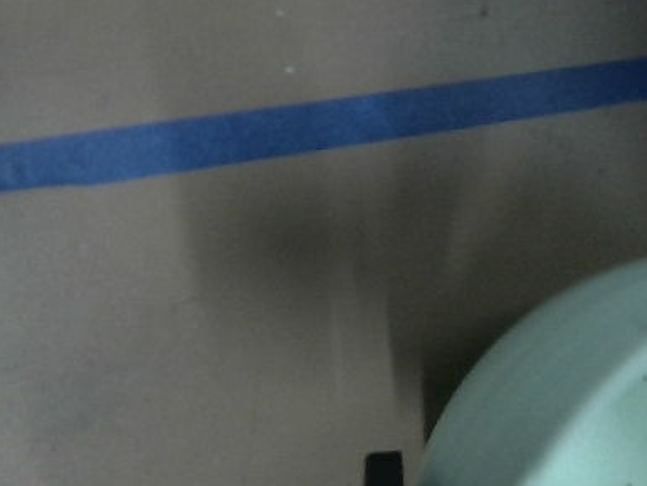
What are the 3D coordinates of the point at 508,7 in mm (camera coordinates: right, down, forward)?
(37, -48, 154)

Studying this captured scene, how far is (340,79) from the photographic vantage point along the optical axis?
15.0cm

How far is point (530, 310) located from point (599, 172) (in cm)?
3.6

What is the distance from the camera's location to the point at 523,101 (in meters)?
0.163

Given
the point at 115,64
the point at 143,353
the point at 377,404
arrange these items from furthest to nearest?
the point at 377,404 → the point at 143,353 → the point at 115,64

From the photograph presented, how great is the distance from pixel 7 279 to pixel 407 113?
0.082m

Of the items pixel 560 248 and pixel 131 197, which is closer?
pixel 131 197

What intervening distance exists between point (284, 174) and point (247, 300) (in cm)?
2.8

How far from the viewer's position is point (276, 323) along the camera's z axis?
16.7cm

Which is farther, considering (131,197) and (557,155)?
(557,155)

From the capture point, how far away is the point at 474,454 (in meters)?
0.126

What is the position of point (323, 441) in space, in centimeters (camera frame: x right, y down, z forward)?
(0.0, 4.6, 18.2)

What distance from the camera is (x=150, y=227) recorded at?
15.1cm

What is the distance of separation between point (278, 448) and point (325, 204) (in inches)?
2.30

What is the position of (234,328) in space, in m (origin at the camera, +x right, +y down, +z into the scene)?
(-0.018, 0.018, 0.164)

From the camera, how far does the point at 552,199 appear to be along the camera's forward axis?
0.574 ft

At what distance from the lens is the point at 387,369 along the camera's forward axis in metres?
0.179

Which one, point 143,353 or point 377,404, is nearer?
point 143,353

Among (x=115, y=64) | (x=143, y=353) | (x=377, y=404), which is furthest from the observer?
(x=377, y=404)

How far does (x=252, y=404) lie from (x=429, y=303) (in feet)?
0.146

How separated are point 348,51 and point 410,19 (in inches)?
0.55

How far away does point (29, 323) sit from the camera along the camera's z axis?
15.2cm

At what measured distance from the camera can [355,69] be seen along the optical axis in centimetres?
15.0
